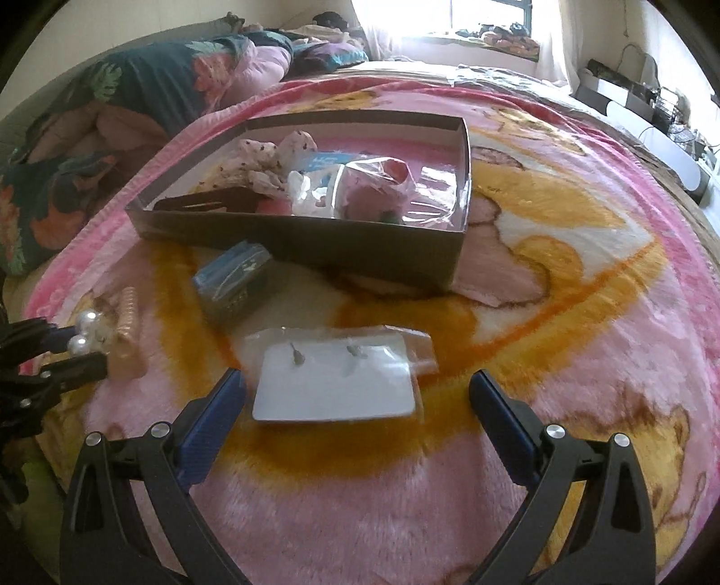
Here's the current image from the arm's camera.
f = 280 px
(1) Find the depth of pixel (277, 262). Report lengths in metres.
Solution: Its depth is about 0.17 metres.
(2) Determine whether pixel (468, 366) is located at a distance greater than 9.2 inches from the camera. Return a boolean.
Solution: False
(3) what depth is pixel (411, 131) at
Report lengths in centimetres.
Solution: I'd say 28 centimetres.
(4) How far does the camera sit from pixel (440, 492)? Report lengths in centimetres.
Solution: Its depth is about 8 centimetres.
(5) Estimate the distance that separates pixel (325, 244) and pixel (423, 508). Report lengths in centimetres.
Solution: That's roughly 13 centimetres.
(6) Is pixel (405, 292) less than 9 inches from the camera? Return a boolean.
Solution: True
